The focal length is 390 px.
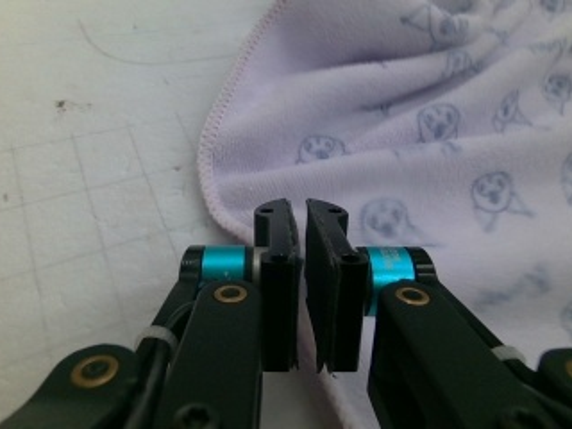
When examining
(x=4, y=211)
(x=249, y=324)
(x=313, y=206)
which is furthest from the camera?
(x=4, y=211)

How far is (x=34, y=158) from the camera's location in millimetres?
127

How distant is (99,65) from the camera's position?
15.8 centimetres

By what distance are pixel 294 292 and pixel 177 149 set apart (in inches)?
3.53

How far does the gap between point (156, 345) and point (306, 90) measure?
0.354 ft

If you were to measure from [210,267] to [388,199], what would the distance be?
0.220 ft

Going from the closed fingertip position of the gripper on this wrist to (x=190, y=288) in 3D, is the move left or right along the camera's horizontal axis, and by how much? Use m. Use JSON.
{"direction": "left", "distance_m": 0.021}

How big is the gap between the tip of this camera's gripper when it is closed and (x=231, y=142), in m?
0.04

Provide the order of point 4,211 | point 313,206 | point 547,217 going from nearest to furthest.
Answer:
point 313,206 → point 4,211 → point 547,217

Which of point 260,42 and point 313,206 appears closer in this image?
point 313,206

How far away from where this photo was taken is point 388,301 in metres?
0.07

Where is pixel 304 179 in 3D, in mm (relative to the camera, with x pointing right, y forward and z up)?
(5, 118, 10)

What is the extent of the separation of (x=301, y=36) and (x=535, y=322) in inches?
5.22

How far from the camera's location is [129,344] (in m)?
0.10

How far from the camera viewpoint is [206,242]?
117mm

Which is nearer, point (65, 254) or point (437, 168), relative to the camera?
point (65, 254)

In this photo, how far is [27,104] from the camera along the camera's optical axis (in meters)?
0.14

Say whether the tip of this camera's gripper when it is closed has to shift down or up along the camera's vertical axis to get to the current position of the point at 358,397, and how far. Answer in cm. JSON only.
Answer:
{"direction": "down", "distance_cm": 3.4}

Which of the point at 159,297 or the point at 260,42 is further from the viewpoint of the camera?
the point at 260,42

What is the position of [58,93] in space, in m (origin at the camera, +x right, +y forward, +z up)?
(-0.089, 0.144, 0.047)

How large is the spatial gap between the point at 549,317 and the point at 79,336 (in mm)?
130

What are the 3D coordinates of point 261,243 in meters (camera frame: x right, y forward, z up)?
(-0.006, 0.092, -0.007)

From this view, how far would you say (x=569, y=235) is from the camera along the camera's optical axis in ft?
0.43

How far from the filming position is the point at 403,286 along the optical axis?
0.07 metres

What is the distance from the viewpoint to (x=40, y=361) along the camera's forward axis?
0.10 metres

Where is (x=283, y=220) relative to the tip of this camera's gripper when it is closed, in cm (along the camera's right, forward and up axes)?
(-0.2, -2.6, 0.6)
